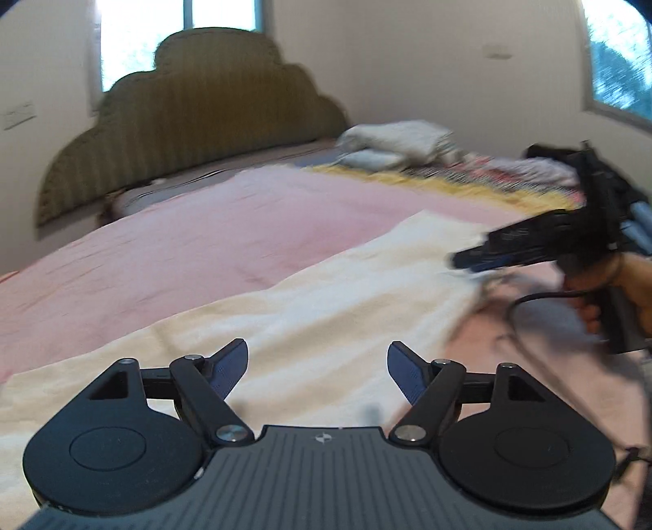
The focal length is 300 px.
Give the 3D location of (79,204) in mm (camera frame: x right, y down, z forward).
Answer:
(-1111, -320, 1028)

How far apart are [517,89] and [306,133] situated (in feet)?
4.803

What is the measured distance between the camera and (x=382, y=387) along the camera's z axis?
178 mm

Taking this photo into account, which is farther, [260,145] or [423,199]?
[260,145]

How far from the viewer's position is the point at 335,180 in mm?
657

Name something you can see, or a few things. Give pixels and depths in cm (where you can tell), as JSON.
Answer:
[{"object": "olive scalloped headboard", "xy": [183, 122], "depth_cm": 130.7}, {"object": "pink bedspread", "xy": [183, 245], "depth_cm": 39.9}, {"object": "yellow cloth", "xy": [467, 188]}, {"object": "black cable", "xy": [551, 295]}]

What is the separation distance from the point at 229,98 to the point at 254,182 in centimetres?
113.6

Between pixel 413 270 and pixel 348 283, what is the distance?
0.230 ft

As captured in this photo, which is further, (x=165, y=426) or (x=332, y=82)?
(x=332, y=82)

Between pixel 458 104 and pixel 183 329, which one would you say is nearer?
pixel 183 329

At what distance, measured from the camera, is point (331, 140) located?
2.084 metres

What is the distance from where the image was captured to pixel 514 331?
0.708 ft

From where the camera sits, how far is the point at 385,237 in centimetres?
37.9

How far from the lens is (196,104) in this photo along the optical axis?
4.327ft

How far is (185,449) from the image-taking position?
5.3 centimetres

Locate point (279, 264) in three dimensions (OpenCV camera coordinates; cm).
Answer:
(-4.7, -1.1, 32.6)

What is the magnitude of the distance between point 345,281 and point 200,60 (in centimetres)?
163.8

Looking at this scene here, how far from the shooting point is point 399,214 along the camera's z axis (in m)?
0.457
